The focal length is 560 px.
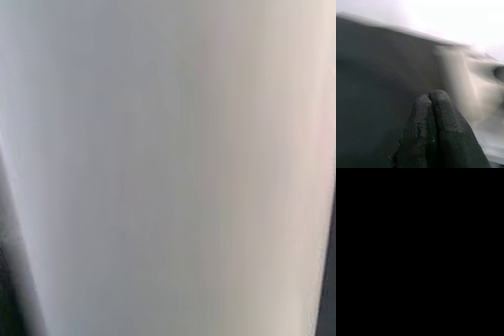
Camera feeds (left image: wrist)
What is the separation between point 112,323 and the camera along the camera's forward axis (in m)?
0.064

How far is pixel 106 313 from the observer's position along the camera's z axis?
64 mm

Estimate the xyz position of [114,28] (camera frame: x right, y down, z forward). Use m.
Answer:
(-0.005, -0.013, 0.051)

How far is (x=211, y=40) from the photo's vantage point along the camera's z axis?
5.2 centimetres

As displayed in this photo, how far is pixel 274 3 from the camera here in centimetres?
5.2

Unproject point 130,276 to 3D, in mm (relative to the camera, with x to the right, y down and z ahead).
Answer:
(-4, 12, 61)

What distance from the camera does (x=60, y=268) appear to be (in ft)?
0.214

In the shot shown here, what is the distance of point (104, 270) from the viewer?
62 mm

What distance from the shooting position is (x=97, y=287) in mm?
63

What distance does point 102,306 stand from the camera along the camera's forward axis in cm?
6.4

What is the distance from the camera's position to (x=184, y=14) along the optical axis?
0.167 feet

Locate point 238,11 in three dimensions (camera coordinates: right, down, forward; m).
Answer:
(0.007, -0.015, 0.051)
